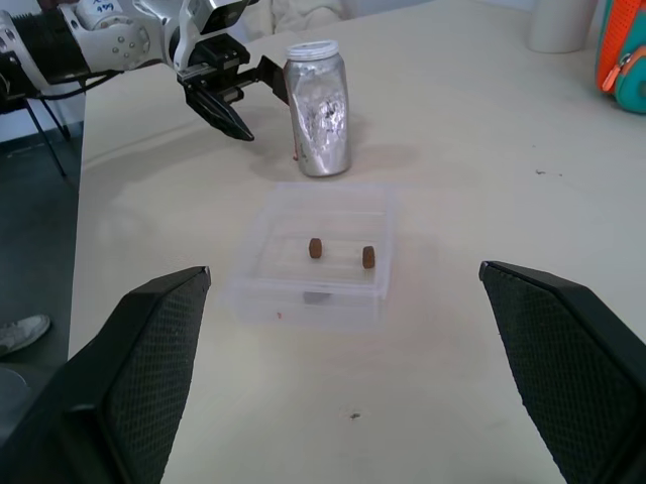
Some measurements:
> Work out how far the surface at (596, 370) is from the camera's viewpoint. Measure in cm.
6.2 centimetres.
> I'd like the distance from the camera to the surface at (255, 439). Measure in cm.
18.7 centimetres.
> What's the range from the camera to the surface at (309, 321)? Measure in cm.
23.7 centimetres.
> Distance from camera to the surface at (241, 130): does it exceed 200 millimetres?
Yes.
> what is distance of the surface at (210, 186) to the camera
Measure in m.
0.375 metres.
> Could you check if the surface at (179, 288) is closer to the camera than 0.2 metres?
Yes.
